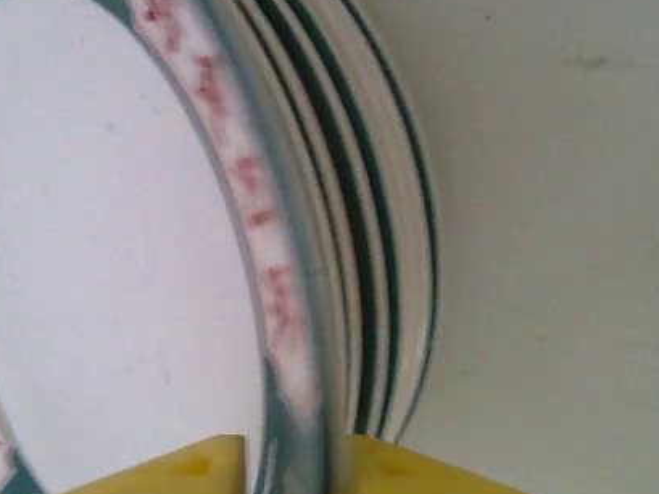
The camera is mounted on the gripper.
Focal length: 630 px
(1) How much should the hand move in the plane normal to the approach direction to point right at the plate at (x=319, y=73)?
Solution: right by 0.004m; up by 0.050m
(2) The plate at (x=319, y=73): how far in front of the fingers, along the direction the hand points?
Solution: approximately 0.038m
